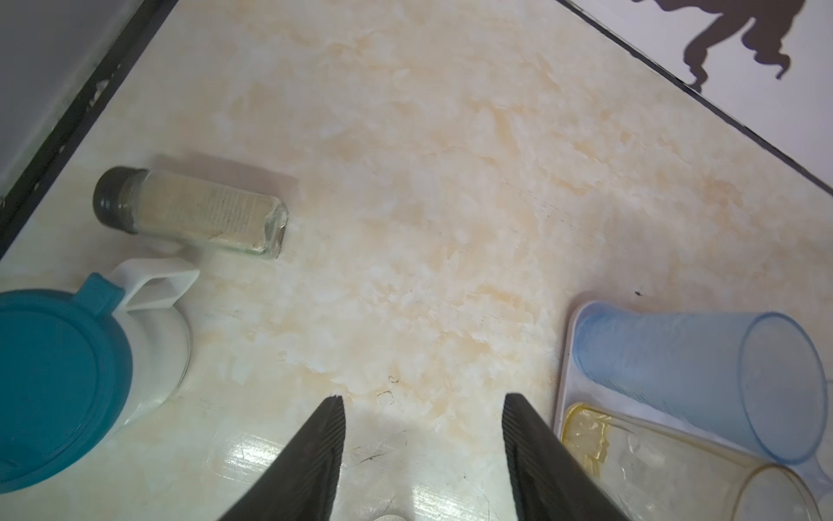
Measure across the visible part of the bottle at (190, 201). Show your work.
True size ≈ 4.1 cm
Endpoints: (184, 241), (195, 178)
Size in the image = √((195 - 184)² + (241 - 178)²) = 64 px
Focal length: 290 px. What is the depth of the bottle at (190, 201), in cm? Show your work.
Distance from the camera = focal length × true size / size in the image = 290 × 4.1 / 64 = 18.6 cm
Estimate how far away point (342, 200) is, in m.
0.265
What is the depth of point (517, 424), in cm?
8.2
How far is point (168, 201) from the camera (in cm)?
19.3
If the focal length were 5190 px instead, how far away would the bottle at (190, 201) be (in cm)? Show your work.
Distance from the camera = focal length × true size / size in the image = 5190 × 4.1 / 64 = 332.5 cm
